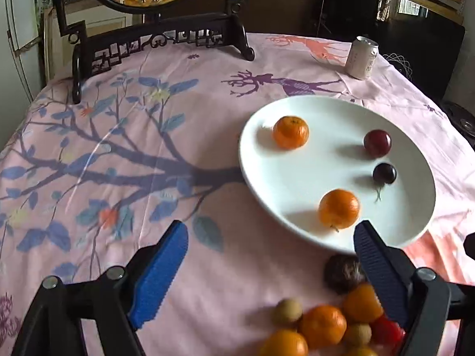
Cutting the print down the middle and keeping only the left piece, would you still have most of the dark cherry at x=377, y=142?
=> no
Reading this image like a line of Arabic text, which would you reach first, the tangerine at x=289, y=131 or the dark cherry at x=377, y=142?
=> the dark cherry
